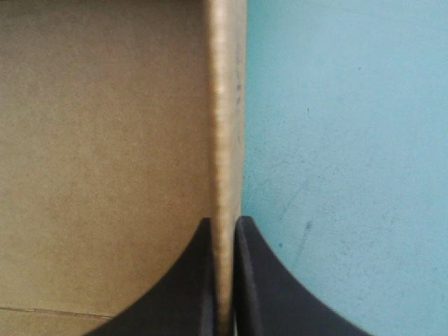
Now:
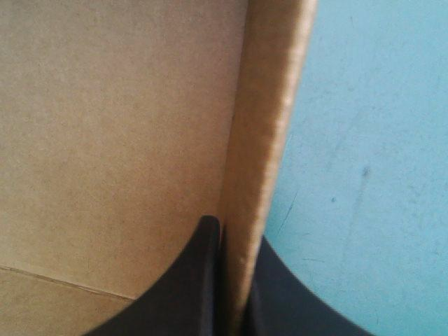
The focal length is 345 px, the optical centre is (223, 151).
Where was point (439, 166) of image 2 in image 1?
[367, 227]
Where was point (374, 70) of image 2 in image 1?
[321, 148]
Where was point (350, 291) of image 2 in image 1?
hidden
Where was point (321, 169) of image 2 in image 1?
[274, 220]
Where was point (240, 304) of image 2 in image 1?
on the gripper
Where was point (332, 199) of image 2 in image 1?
[280, 244]
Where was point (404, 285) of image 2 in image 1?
hidden
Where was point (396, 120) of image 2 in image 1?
[335, 187]
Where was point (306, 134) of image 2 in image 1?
[266, 191]
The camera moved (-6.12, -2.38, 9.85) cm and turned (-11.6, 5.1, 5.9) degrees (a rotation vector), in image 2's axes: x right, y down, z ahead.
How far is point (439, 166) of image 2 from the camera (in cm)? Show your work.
Same point in image 1: (367, 227)
Lens distortion: small
With the camera's turn undone = (367, 227) rotated by (11.6, -5.1, -5.9) degrees = (333, 142)
Shift in x = 333 - 439 = -106 px
Pixels from centre = 333 - 223 = 110 px
Depth = (focal length * move right - pixels from centre * move ahead) / shift = (345 * (-6.12) - 110 * 9.85) / (-106) = (-2111.4 - 1083.5) / (-106) = -3194.9 / (-106) = 30.1 cm
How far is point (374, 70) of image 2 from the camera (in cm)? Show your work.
Same point in image 1: (321, 148)
Lens distortion: small
With the camera's turn undone = (321, 148) rotated by (11.6, -5.1, -5.9) degrees = (286, 69)
Shift in x = 286 - 374 = -88 px
Pixels from centre = 286 - 223 = 63 px
Depth = (focal length * move right - pixels from centre * move ahead) / shift = (345 * (-6.12) - 63 * 9.85) / (-88) = (-2111.4 - 620.55) / (-88) = -2731.95 / (-88) = 31.0 cm
